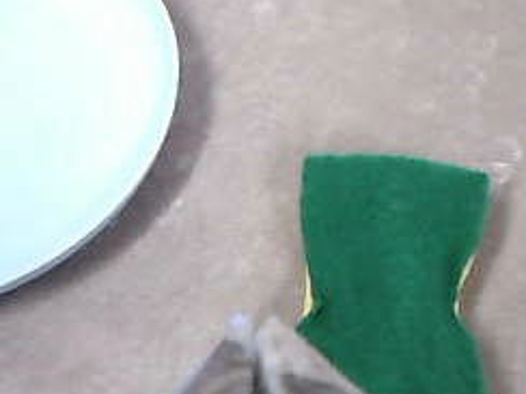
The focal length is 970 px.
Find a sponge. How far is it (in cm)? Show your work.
Pixel: (393, 222)
Edge pixels: (307, 308), (458, 309)
Size in the image = √((458 - 307)² + (309 - 308)²) = 151 px
Actual size ≈ 5.0 cm
Distance from the camera = focal length × actual size / size in the image = 970 × 5.0 / 151 = 32.1 cm
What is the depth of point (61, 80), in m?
0.408
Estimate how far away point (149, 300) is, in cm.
36.0
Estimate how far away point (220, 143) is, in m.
0.396
